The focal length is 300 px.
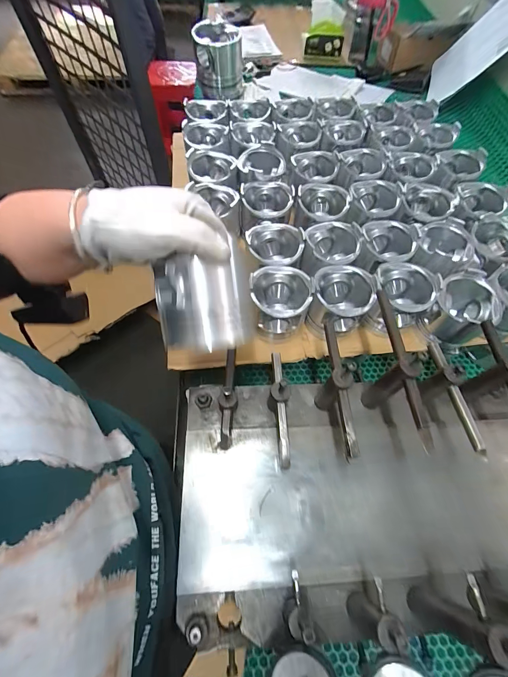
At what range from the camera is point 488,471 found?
1.134ft

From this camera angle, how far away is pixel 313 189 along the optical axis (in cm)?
51.4

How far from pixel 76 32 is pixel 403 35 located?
1.10m

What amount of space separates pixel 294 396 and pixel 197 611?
0.768 ft

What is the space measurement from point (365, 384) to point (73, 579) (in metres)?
0.36

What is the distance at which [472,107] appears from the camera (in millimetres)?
946

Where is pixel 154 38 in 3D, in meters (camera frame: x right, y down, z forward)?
(-0.609, -1.839, 1.848)

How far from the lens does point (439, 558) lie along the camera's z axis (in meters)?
0.31

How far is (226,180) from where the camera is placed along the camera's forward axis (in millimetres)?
509

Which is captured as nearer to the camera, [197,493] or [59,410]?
[59,410]

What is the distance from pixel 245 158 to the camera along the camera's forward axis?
0.55m

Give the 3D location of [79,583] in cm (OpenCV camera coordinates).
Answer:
(-8.0, 11.3, 13.9)

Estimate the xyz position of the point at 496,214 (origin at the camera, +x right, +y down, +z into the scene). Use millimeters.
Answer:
(396, -203, 493)

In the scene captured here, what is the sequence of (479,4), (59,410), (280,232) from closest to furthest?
(59,410) → (280,232) → (479,4)

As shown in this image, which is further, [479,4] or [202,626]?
[479,4]

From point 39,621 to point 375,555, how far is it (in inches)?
11.64

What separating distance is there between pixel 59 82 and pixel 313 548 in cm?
179.1

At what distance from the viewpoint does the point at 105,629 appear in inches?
6.04

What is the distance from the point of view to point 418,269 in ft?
1.42

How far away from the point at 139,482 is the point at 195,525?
0.10 meters

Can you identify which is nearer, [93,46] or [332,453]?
[332,453]

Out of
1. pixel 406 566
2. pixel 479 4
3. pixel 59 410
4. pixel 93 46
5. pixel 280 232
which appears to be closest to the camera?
pixel 59 410

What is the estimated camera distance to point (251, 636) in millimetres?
275
